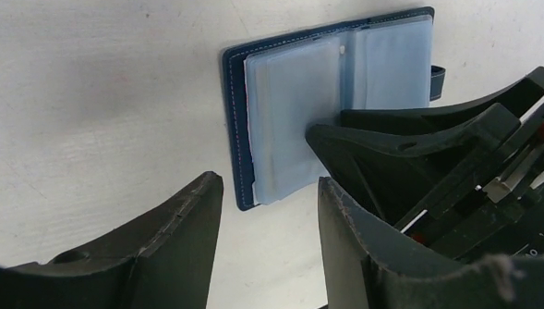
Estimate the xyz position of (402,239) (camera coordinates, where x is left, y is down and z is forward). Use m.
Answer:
(-0.029, 0.018, 0.087)

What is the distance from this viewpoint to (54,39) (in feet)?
0.543

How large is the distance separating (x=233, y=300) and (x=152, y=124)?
0.150m

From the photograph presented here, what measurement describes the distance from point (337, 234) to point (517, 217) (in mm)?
105

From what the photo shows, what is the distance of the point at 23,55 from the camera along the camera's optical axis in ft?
0.532

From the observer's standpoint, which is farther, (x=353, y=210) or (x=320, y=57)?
(x=320, y=57)

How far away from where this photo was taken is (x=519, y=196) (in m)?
0.155

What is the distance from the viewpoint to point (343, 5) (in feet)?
0.771

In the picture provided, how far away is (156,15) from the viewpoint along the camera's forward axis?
0.182 m

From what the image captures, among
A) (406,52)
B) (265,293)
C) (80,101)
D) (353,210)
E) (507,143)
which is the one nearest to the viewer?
(353,210)

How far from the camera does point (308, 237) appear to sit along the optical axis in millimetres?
304

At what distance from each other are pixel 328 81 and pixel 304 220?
107 millimetres

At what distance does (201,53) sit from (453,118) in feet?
0.446

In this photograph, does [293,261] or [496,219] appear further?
[293,261]

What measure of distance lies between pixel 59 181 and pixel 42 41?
65 mm

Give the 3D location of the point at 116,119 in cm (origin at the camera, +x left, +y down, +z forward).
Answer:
(7.4, -1.7, 19.3)

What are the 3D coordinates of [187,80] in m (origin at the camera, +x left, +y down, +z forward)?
(0.043, -0.038, 0.203)

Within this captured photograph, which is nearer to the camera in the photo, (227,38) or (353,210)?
(353,210)

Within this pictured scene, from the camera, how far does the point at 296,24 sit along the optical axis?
22.4 cm

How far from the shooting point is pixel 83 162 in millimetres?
193

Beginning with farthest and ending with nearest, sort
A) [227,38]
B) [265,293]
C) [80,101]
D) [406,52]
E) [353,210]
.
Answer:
[265,293]
[406,52]
[227,38]
[80,101]
[353,210]

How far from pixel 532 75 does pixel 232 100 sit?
0.477ft

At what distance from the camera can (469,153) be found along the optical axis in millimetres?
164
